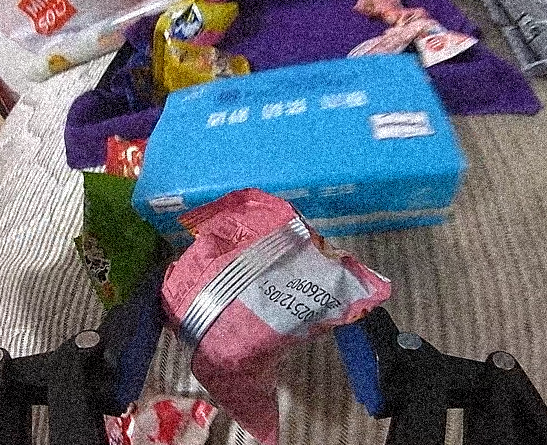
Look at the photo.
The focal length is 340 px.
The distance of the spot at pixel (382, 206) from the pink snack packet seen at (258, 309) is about 9.1 centimetres.
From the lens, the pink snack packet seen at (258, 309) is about 8.3 centimetres away.
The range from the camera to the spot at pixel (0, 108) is 61.8 centimetres.
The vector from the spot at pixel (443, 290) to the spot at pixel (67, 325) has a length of 22.8 centimetres.
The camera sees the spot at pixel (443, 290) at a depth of 15.3 centimetres.
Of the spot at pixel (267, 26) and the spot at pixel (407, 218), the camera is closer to the spot at pixel (407, 218).
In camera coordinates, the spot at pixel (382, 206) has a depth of 15.0 centimetres.
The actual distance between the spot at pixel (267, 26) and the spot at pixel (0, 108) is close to 76.0 centimetres.
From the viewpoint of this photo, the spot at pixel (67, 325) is 19.1 centimetres away.
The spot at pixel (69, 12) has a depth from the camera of 34.3 centimetres.
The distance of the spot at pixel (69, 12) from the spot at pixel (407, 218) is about 49.0 centimetres.
